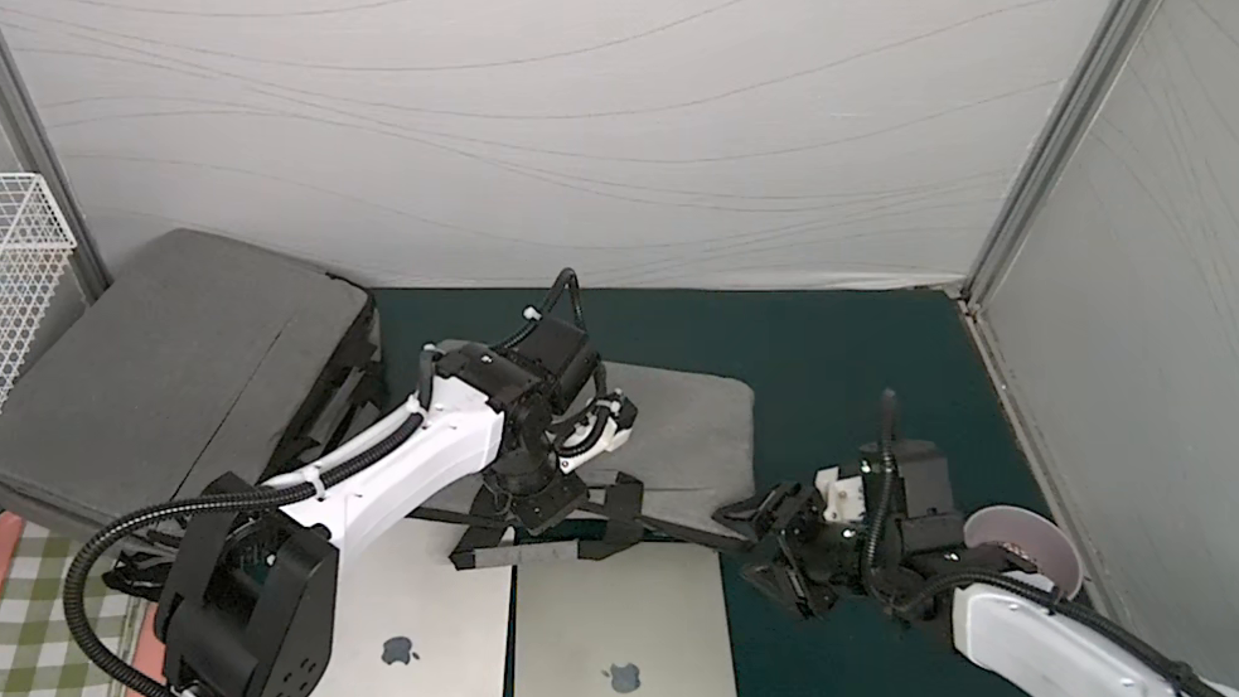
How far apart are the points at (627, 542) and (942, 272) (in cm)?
67.9
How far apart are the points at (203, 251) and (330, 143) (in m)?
0.24
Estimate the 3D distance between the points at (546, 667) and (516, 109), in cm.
61.0
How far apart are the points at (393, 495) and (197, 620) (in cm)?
13.5
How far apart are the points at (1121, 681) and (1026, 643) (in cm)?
7.0
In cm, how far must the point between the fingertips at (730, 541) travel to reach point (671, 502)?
6.7
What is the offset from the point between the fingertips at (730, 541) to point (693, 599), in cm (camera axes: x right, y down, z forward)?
-2.5, 6.9, 5.3
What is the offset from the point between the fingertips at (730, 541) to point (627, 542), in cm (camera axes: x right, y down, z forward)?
-9.7, 0.6, 2.6
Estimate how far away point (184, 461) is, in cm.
94.9
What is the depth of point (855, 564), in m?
0.76
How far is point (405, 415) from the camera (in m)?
0.62
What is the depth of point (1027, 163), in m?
1.11
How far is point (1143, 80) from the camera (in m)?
0.97
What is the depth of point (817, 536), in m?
0.79
